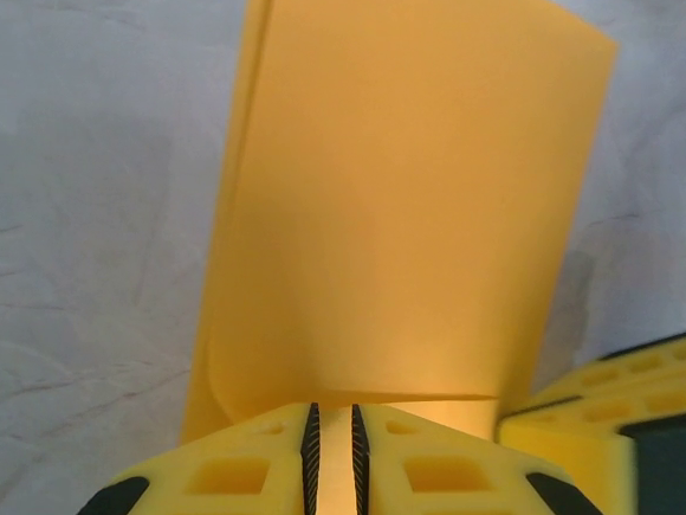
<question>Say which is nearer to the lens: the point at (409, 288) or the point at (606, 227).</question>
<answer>the point at (409, 288)</answer>
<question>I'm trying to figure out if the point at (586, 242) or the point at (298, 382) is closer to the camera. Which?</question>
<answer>the point at (298, 382)</answer>
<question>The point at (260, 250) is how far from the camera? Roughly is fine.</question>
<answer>~9 cm</answer>
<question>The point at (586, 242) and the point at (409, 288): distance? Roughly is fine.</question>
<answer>~6 cm</answer>
